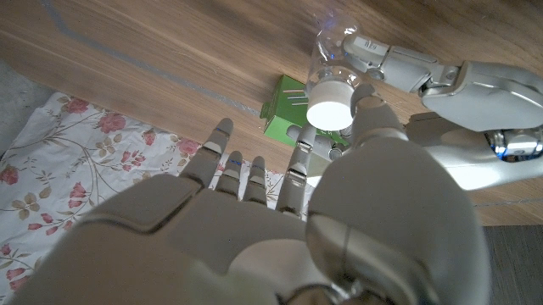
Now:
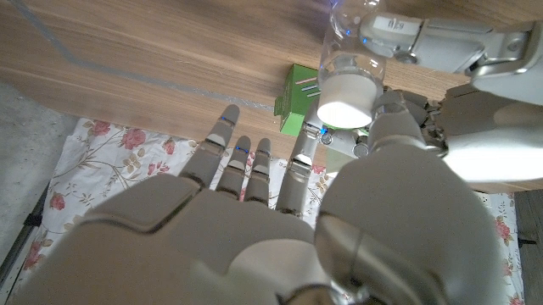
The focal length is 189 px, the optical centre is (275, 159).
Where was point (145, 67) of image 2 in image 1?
[141, 51]
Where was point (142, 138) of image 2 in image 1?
[121, 124]
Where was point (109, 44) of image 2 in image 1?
[108, 22]
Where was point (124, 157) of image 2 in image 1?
[98, 139]
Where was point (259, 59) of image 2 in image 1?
[252, 64]
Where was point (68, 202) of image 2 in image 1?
[22, 178]
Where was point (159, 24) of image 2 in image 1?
[164, 13]
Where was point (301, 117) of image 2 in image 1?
[285, 122]
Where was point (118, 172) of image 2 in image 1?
[88, 154]
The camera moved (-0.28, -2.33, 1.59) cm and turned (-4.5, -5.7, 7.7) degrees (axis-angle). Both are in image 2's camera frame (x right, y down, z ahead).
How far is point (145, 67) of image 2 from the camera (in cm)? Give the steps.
In image 1: (141, 51)
Lens distortion: small, but non-square pixels can throw off triangulation
Depth ≈ 30.7 cm
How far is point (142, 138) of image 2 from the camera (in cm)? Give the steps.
In image 1: (121, 124)
Lens distortion: small
With the camera's turn undone = (121, 124) rotated by (4.5, 5.7, -7.7) degrees = (144, 130)
Disparity in y = 130 − 138 = -8 px, too small to triangulate
Depth ≈ 54.4 cm
